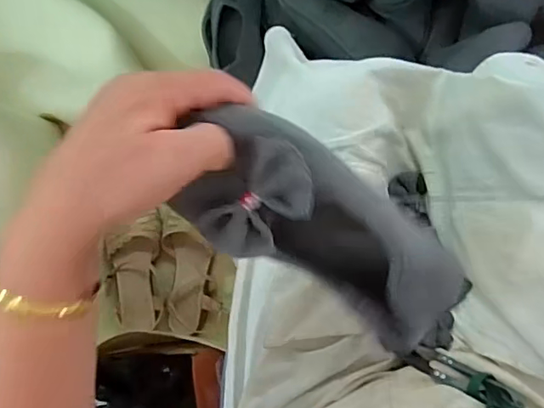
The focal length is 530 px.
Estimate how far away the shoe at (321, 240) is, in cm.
33.5
